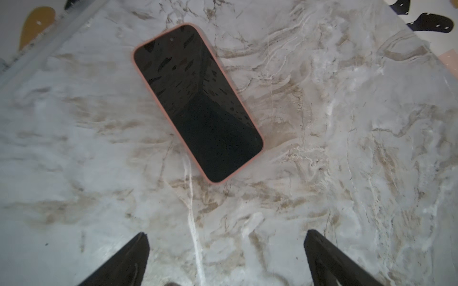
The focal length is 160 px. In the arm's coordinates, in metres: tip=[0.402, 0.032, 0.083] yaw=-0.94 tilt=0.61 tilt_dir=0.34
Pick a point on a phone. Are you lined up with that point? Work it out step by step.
Phone: pixel (198, 104)
Spot straight below the gripper: (210, 212)
Error right in the image ≈ -0.014 m
Error up in the image ≈ 0.103 m
Image right, in the arm's axes = (cos(yaw), sin(yaw)) = (cos(-0.94), sin(-0.94)) = (0.590, -0.808)
Image up, in the arm's axes = (-sin(yaw), cos(yaw)) = (0.808, 0.590)
Move = error right * image right + error up * image up = -0.014 * (0.590, -0.808) + 0.103 * (0.808, 0.590) = (0.075, 0.072) m
New position = tip + move = (0.402, 0.032) + (0.075, 0.072) = (0.477, 0.104) m
Length of the move = sqrt(0.075^2 + 0.072^2) = 0.104 m
Lined up (within 0.02 m)? 0.104 >= 0.02, so no
